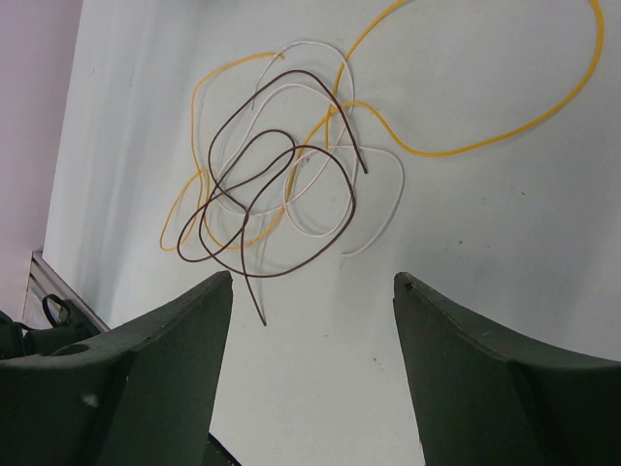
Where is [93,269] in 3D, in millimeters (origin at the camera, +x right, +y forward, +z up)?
(-305, 518, -47)

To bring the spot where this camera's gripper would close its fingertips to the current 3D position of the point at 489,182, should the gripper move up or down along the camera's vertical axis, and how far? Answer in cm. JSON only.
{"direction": "up", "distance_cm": 4.5}

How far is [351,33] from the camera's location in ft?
0.858

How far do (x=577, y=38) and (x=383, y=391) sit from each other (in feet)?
0.695

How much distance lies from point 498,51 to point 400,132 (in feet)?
0.215

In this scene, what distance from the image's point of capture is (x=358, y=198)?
25.0cm

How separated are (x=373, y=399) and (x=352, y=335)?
4.0 centimetres

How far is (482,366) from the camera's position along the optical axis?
0.070 m

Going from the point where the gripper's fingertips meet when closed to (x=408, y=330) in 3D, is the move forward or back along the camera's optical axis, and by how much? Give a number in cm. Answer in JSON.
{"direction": "back", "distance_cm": 2.4}

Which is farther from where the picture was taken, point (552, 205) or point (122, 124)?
point (122, 124)

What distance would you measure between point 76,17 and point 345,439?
77.6 centimetres

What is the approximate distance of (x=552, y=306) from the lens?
0.177 meters

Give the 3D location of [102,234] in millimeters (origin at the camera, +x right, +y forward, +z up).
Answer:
(-285, 506, 1)

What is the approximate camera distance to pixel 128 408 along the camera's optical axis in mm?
67

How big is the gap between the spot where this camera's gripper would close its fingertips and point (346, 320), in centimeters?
11.0

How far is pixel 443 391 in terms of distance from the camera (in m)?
0.091

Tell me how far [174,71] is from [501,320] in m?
0.400

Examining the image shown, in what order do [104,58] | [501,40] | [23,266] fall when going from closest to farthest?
1. [501,40]
2. [104,58]
3. [23,266]

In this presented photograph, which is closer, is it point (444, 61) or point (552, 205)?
point (552, 205)

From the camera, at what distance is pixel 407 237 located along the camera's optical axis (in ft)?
0.743

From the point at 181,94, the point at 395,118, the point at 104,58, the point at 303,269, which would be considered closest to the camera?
the point at 395,118

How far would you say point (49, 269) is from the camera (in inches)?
25.10

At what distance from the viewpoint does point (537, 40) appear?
0.616ft

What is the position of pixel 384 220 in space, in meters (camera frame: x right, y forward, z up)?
(0.043, 0.236, 0.009)

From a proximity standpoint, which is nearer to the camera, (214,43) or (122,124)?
(214,43)

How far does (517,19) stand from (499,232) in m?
0.110

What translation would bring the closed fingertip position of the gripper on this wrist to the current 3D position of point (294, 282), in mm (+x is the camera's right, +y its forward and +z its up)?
(-14, 131, -17)
